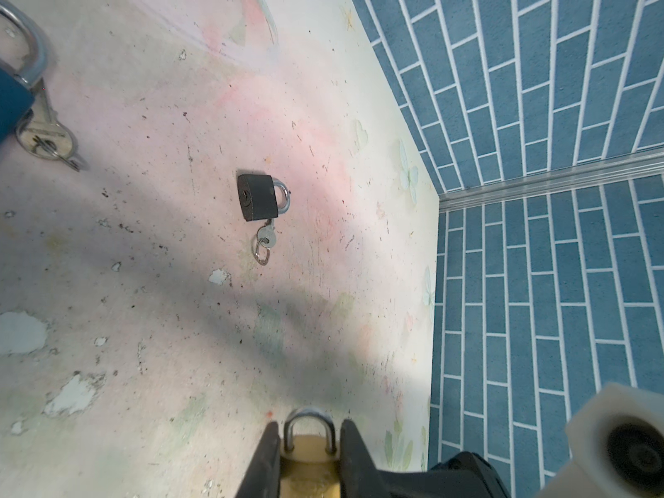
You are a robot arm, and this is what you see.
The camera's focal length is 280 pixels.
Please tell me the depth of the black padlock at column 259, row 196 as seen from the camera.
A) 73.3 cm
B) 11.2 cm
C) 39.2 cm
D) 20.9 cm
D
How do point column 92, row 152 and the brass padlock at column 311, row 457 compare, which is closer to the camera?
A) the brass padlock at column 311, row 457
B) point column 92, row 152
A
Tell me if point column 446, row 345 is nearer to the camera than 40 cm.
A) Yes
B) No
B
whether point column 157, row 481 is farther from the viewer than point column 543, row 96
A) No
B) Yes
A
